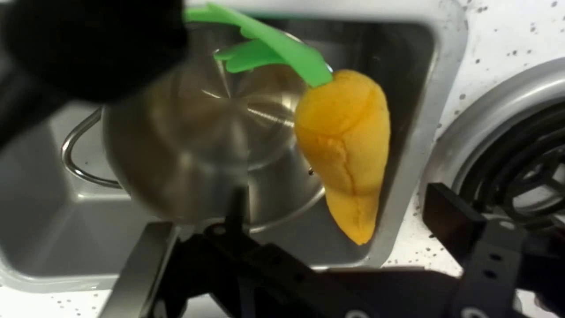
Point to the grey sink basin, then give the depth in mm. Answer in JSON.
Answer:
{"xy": [102, 234], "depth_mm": 228}

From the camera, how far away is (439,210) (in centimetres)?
14.6

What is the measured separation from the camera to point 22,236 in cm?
20.2

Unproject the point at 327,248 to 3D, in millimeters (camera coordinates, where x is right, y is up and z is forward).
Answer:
(32, -63, 228)

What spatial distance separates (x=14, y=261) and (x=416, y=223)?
25.1cm

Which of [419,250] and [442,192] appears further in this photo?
[419,250]

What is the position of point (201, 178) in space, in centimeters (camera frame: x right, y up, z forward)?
(-5.0, -1.2, 20.2)

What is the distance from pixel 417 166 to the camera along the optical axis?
0.585 feet

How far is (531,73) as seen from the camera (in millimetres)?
159

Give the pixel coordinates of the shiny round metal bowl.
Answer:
[203,136]

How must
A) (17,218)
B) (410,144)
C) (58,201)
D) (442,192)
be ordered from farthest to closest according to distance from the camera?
(58,201) > (17,218) > (410,144) > (442,192)

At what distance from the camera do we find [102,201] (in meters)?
0.24

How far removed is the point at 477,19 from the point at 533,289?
0.11 m

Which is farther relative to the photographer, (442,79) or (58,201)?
(58,201)

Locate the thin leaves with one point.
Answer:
(282, 43)

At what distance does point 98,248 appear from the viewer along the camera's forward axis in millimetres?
221

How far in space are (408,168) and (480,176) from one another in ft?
0.13

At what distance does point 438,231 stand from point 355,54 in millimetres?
101

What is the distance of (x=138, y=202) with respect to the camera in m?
0.18

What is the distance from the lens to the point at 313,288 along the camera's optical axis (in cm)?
7.8
